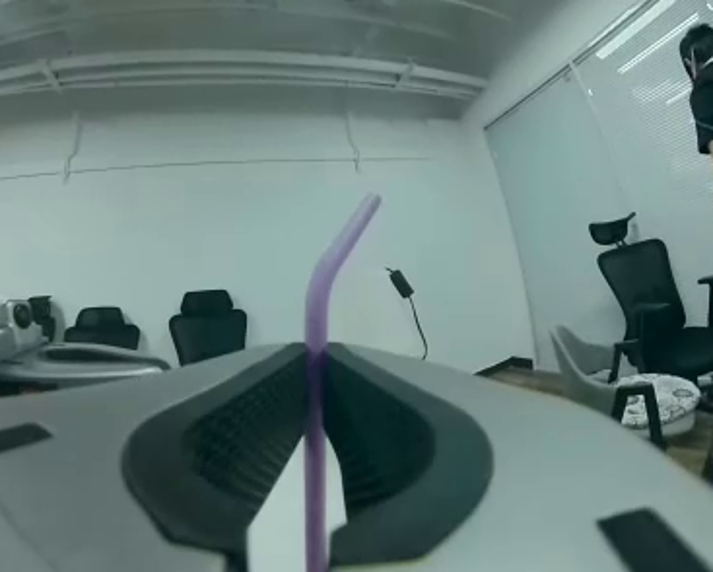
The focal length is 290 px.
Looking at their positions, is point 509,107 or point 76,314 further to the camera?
point 509,107

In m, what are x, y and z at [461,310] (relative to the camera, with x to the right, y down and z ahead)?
(0.946, 0.240, 2.677)

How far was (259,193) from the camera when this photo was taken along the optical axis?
213.8 centimetres

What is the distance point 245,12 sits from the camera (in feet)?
5.92

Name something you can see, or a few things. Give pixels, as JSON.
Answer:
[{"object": "straw", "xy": [317, 432]}]

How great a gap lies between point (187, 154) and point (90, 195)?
858 mm

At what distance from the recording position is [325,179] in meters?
2.33

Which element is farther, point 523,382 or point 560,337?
point 523,382

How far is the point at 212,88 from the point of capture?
2.02 meters

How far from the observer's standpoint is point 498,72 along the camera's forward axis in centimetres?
224.0

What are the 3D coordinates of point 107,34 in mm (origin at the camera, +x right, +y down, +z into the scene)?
(-2267, -2132, 1437)

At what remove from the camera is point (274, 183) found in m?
2.18

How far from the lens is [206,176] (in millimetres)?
1996

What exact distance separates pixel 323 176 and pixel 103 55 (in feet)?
6.44

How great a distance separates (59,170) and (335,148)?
2412mm

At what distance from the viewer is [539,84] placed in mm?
1904

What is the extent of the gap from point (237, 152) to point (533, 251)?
275.1cm

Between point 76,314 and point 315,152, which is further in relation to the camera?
point 315,152
